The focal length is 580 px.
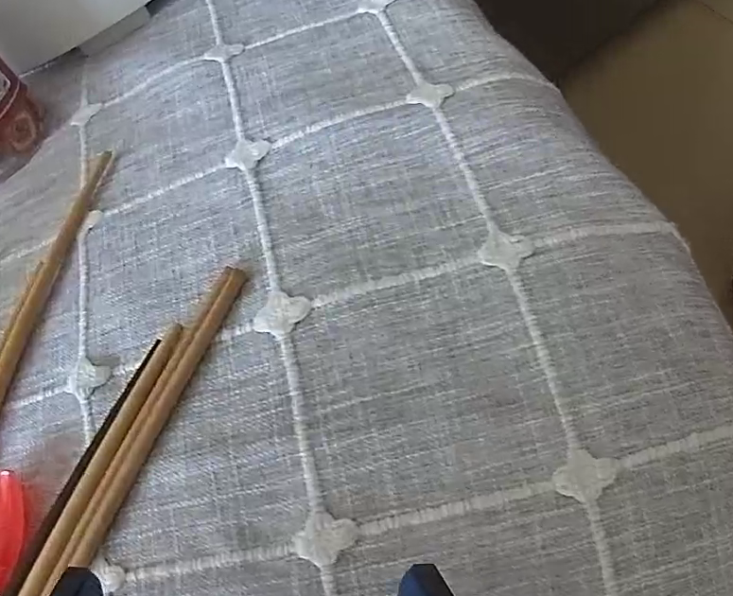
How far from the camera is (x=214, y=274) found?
0.191 metres

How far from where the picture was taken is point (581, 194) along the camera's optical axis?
180mm

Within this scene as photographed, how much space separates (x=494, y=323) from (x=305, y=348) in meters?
0.056

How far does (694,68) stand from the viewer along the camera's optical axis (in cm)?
61.7

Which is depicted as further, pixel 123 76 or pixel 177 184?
pixel 123 76

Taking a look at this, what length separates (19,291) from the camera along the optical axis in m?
0.208

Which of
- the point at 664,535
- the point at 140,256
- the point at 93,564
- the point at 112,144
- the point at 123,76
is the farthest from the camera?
the point at 123,76

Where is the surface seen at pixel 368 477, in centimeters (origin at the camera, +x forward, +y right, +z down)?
(15.0, 0.1, 4.7)

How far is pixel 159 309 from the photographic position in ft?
0.617

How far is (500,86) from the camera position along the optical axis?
0.205m

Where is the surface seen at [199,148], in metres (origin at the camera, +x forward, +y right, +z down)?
(0.220, -0.063, -0.062)

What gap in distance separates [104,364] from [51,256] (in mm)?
57

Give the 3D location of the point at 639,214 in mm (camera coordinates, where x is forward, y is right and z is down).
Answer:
(177, 90, -31)

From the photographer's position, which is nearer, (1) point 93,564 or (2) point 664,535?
(2) point 664,535

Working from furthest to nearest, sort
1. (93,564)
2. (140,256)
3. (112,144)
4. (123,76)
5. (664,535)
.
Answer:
(123,76)
(112,144)
(140,256)
(93,564)
(664,535)

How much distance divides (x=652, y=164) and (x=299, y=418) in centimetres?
53.9

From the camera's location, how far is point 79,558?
0.147 m

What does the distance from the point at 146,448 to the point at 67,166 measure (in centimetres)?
14.5

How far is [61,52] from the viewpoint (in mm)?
262

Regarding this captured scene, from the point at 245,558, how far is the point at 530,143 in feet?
0.525

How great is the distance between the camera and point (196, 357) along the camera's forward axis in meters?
0.174

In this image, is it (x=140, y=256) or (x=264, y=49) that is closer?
(x=140, y=256)

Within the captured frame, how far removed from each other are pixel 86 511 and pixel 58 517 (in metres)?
0.012
